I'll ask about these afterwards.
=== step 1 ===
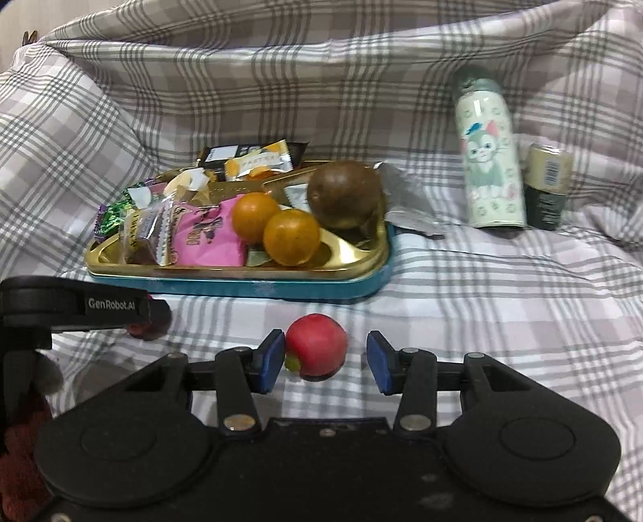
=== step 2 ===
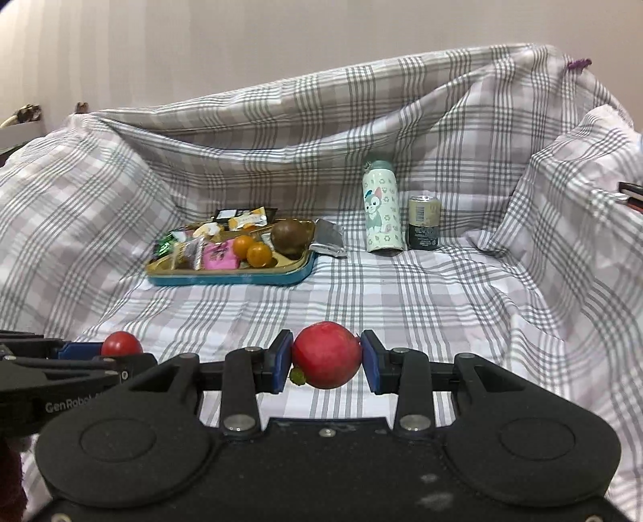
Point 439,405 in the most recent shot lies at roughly 24.7cm from the camera.
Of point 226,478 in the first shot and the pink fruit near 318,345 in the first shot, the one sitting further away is the pink fruit near 318,345 in the first shot.
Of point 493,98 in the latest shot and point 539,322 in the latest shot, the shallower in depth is point 539,322 in the latest shot.
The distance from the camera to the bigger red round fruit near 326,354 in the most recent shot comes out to 12.0cm.
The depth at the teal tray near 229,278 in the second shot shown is 44.6cm.
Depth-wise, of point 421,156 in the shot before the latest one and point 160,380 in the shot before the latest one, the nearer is point 160,380 in the shot before the latest one.
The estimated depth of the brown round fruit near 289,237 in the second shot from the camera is 47.8cm.
